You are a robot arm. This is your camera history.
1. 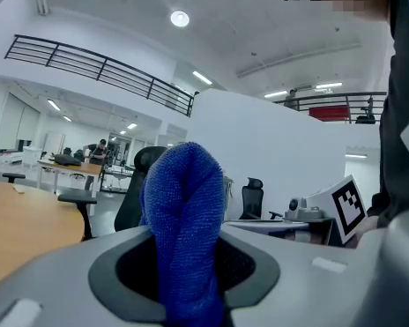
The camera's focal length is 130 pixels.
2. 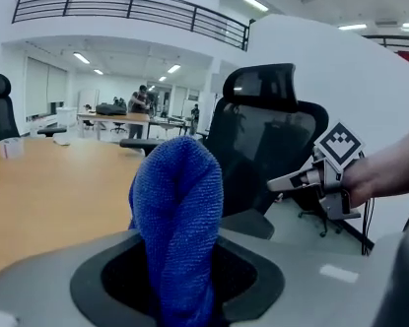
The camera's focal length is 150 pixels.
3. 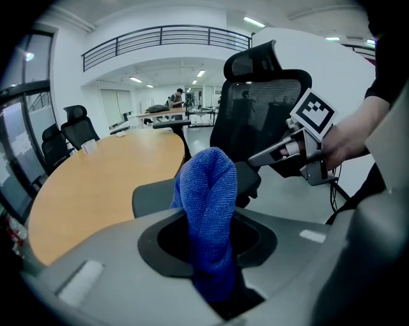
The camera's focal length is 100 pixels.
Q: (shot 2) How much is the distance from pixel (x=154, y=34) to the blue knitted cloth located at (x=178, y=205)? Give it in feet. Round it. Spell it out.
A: thirteen feet
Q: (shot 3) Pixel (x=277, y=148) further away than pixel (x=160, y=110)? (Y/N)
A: N
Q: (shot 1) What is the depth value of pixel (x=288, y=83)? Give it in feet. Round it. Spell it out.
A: seventeen feet
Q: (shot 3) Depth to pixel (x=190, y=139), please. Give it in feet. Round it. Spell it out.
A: eight feet
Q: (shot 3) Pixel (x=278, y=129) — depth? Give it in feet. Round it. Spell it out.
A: one foot
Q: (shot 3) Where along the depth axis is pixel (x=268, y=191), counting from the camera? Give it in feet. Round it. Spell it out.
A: four feet
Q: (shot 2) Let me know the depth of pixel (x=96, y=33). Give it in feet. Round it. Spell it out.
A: six feet
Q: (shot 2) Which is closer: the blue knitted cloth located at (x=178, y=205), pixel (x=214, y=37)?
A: the blue knitted cloth located at (x=178, y=205)
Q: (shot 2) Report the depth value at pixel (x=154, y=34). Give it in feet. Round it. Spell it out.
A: eight feet
